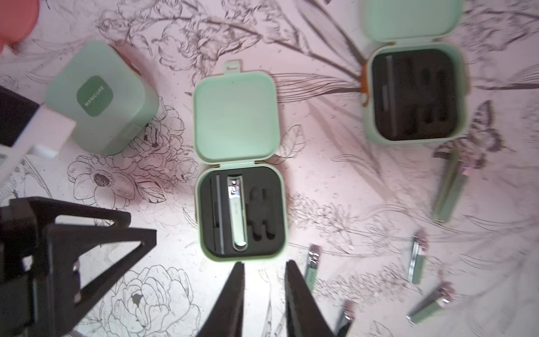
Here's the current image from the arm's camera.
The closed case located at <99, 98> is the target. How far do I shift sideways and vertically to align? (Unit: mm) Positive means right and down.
[-205, -52]
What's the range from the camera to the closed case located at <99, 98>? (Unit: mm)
231
